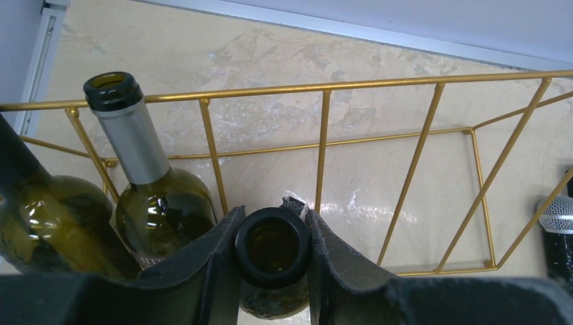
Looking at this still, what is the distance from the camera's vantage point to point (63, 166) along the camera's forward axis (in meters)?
0.381

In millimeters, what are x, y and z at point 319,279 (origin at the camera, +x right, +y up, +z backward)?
(8, -34, -87)

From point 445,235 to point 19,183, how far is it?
46.1 cm

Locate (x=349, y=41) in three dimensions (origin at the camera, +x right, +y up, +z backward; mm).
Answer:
(86, 183, -430)

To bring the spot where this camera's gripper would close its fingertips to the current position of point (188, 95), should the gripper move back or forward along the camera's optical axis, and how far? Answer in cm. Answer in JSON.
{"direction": "forward", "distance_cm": 4.2}

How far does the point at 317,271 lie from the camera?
89 millimetres

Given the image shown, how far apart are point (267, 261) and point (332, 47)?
1.239ft

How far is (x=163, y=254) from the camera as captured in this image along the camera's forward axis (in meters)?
0.219

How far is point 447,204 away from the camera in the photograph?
1.353ft

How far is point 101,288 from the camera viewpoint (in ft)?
0.130

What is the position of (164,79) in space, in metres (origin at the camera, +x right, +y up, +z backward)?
(-0.176, 0.119, -0.402)

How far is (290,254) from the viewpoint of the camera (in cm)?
12.4

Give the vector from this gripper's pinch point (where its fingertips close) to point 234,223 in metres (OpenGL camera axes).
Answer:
(-0.015, 0.000, 0.028)

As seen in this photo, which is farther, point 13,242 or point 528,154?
point 528,154

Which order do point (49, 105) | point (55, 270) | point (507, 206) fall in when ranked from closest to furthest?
point (49, 105) < point (55, 270) < point (507, 206)

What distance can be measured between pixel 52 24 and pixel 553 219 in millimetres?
749

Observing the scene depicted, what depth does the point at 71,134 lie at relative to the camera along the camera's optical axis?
1.267 feet

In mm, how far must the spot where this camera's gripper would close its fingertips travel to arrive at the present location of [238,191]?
253

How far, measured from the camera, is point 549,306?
0.103ft

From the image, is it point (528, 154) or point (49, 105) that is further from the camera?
point (528, 154)

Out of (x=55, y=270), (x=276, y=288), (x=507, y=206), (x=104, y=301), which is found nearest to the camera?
(x=104, y=301)

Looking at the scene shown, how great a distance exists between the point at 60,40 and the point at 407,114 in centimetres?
50.0

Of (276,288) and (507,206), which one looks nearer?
(276,288)

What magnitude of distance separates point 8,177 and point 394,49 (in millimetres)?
456

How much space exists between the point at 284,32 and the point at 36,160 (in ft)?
1.112

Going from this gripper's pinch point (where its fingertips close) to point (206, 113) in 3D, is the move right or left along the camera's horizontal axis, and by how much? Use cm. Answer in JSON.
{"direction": "left", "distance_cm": 5.0}

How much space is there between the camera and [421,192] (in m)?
0.411
